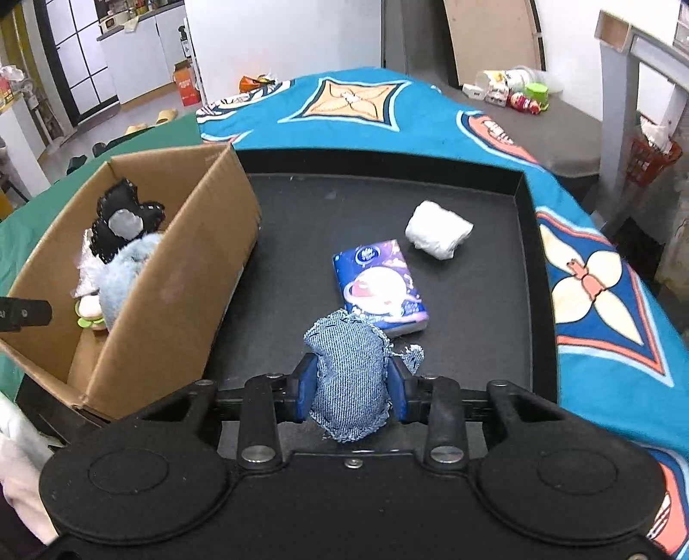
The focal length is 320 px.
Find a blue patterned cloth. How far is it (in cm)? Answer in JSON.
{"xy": [366, 103], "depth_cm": 44.5}
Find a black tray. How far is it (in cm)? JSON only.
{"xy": [522, 202], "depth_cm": 26.5}
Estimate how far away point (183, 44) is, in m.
1.13
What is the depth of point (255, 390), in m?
0.09
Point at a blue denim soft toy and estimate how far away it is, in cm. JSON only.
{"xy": [349, 370], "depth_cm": 12.7}
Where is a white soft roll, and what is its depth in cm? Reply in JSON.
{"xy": [439, 234], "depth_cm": 23.4}
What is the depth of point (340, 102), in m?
0.45
